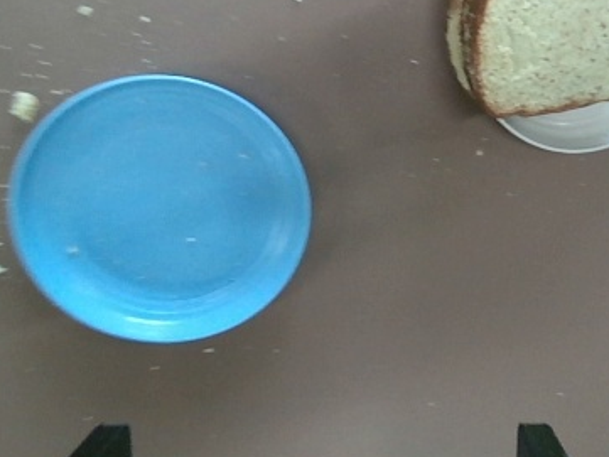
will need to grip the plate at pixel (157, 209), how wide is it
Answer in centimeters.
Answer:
20.0 centimeters.
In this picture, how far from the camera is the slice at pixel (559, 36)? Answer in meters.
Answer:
0.425 meters.
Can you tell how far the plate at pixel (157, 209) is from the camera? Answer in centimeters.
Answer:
46.9 centimeters.
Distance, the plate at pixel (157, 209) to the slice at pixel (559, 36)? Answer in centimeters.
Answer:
30.1 centimeters.
